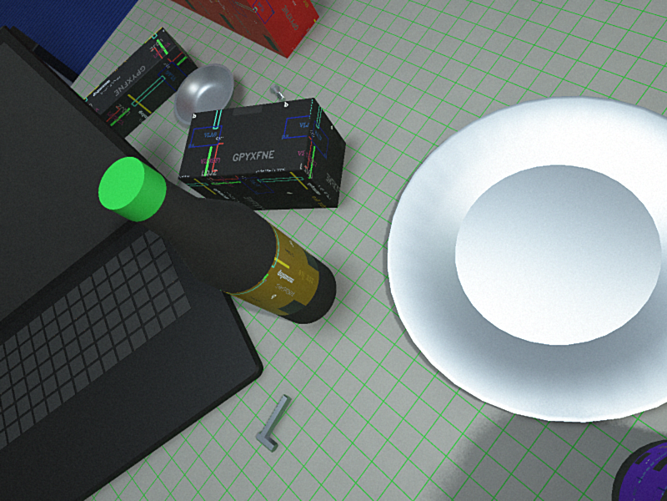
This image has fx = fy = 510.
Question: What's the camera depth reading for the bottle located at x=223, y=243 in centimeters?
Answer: 31.7 cm

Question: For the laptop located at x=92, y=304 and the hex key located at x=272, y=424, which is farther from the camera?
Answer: the laptop

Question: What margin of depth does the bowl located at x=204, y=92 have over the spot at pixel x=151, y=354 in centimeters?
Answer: 10.0 cm

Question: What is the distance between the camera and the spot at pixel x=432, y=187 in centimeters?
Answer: 43.8 cm

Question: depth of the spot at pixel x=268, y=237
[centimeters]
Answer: 34.8 cm

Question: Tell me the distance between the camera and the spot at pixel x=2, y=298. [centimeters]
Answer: 56.4 cm

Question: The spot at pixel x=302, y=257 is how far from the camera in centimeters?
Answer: 39.8 cm

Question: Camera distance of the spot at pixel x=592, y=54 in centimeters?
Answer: 43.8 cm

